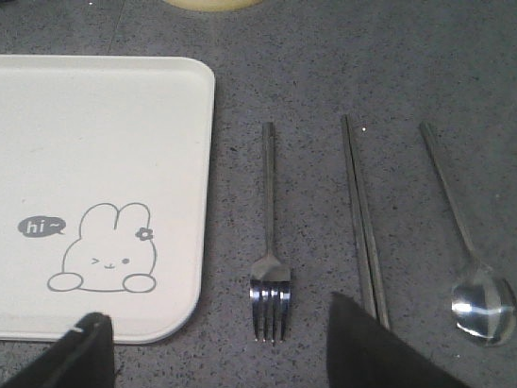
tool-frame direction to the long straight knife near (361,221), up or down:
Down.
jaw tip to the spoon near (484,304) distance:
22.1 cm.
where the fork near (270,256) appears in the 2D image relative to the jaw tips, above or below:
Above.
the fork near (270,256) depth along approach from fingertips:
17.1 cm.
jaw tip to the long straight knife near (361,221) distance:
21.9 cm.
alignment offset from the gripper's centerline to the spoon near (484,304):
Right: 15.3 cm and down: 7.3 cm.
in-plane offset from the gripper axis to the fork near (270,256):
Right: 3.2 cm and down: 5.7 cm.
